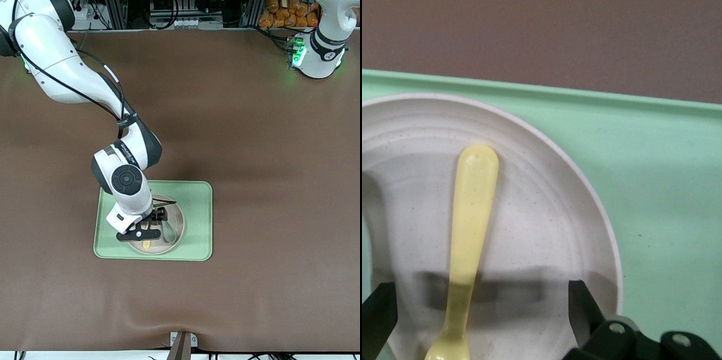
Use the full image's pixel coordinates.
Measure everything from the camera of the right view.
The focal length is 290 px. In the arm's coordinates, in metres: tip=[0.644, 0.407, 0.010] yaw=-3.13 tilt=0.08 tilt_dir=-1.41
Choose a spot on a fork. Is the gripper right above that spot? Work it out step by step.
Fork: at (466, 246)
Where the gripper would land: (483, 283)
Gap right in the picture ≈ -0.008 m
Gap up in the picture ≈ 0.024 m
Picture right, in the arm's axes = (cos(yaw), sin(yaw)) = (cos(-3.13), sin(-3.13)) = (-1.000, -0.012)
Picture up, in the arm's axes = (-sin(yaw), cos(yaw)) = (0.012, -1.000)
Move = gap right × picture right + gap up × picture up = -0.008 × (-1.000, -0.012) + 0.024 × (0.012, -1.000) = (0.008, -0.024) m
New position = tip + move = (0.644, 0.407) + (0.008, -0.024) = (0.652, 0.383) m
Length of the move = √(0.008² + (-0.024)²) = 0.025 m
Lined up (within 0.02 m)? 0.025 ≥ 0.02, so no
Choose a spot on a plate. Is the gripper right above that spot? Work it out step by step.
Plate: at (561, 232)
Where the gripper would land: (483, 283)
Gap right in the picture ≈ 0.044 m
Gap up in the picture ≈ 0.028 m
Picture right, in the arm's axes = (cos(yaw), sin(yaw)) = (cos(-3.13), sin(-3.13)) = (-1.000, -0.012)
Picture up, in the arm's axes = (-sin(yaw), cos(yaw)) = (0.012, -1.000)
Move = gap right × picture right + gap up × picture up = 0.044 × (-1.000, -0.012) + 0.028 × (0.012, -1.000) = (-0.044, -0.029) m
New position = tip + move = (0.644, 0.407) + (-0.044, -0.029) = (0.600, 0.378) m
Length of the move = √((-0.044)² + (-0.029)²) = 0.053 m
Lined up (within 0.02 m)? 0.053 ≥ 0.02, so no
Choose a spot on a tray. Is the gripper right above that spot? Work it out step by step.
Tray: at (681, 193)
Where the gripper would land: (483, 283)
Gap right in the picture ≈ 0.116 m
Gap up in the picture ≈ 0.050 m
Picture right, in the arm's axes = (cos(yaw), sin(yaw)) = (cos(-3.13), sin(-3.13)) = (-1.000, -0.012)
Picture up, in the arm's axes = (-sin(yaw), cos(yaw)) = (0.012, -1.000)
Move = gap right × picture right + gap up × picture up = 0.116 × (-1.000, -0.012) + 0.050 × (0.012, -1.000) = (-0.115, -0.051) m
New position = tip + move = (0.644, 0.407) + (-0.115, -0.051) = (0.529, 0.356) m
Length of the move = √((-0.115)² + (-0.051)²) = 0.126 m
Lined up (within 0.02 m)? 0.126 ≥ 0.02, so no
